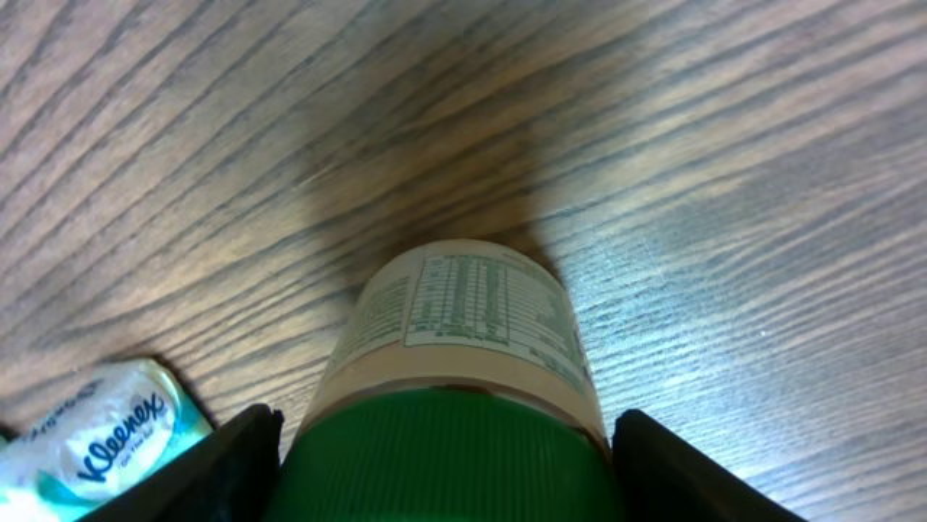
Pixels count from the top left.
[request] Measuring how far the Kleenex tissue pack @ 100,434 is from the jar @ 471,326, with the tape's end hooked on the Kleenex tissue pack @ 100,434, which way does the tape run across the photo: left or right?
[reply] right
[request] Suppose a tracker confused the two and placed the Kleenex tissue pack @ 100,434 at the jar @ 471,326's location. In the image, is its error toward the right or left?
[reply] right
